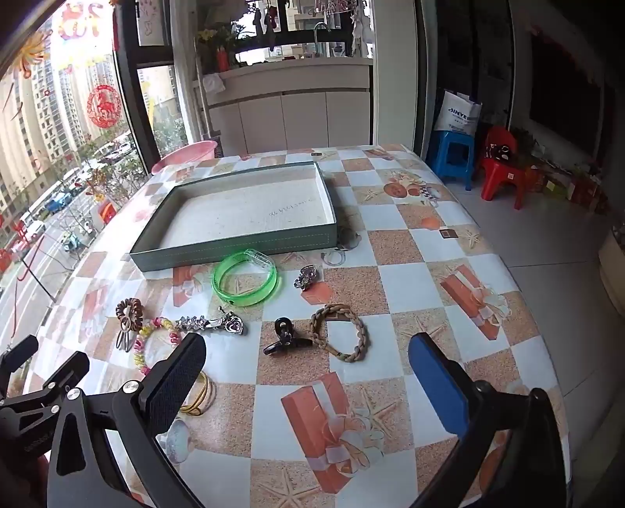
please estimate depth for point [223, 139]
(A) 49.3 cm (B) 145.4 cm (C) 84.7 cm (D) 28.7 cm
B
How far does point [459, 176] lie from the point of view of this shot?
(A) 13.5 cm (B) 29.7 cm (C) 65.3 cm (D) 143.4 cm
D
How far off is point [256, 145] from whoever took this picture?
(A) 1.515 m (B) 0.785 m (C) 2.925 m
A
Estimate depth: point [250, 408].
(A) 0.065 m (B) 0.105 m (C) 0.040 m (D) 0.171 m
D
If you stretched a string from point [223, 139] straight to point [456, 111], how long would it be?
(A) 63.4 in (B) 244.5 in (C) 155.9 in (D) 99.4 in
A
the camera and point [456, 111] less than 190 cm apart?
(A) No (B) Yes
B
